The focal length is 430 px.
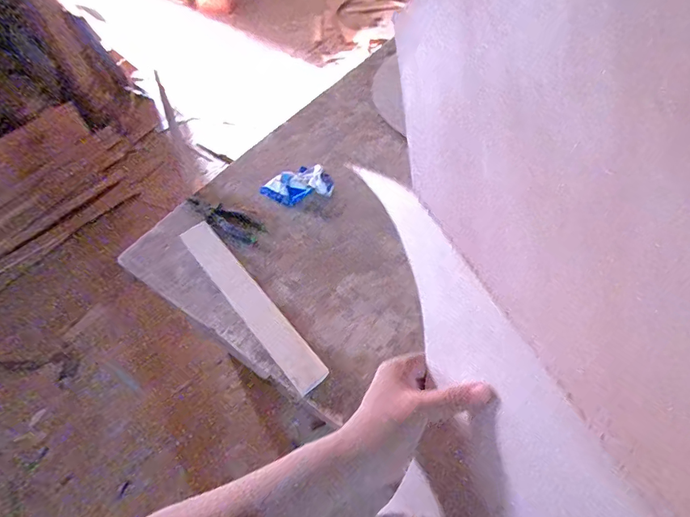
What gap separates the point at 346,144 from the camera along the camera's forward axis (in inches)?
36.86

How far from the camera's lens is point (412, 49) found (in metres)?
0.438

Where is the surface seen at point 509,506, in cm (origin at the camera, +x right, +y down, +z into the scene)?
(13.9, 21.0, 36.2)

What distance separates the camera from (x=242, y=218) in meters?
0.820

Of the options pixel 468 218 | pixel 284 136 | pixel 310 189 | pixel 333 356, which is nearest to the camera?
pixel 468 218

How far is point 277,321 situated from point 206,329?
0.390 ft

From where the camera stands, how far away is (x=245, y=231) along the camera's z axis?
0.802 metres

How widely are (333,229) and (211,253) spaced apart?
0.743 feet

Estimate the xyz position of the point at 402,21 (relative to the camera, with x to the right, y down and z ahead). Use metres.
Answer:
(0.060, -0.251, 0.453)

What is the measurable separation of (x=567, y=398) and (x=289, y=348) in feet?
1.414

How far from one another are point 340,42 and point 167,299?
212.0cm

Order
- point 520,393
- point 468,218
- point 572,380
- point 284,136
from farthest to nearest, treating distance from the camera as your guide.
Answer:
point 284,136 → point 468,218 → point 520,393 → point 572,380

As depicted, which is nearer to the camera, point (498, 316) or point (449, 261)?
point (498, 316)

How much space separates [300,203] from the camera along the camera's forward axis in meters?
0.838

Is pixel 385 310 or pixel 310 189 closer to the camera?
pixel 385 310

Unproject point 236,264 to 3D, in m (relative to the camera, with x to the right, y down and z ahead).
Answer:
(-0.190, 0.010, 0.759)

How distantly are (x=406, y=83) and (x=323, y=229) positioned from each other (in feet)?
1.322

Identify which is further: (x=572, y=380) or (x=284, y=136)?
(x=284, y=136)

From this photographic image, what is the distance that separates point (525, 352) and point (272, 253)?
52.2 centimetres

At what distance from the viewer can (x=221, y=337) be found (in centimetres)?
69.7

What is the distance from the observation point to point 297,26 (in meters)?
2.494

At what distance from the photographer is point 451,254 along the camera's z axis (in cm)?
40.6

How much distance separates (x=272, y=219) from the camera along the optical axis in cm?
82.0
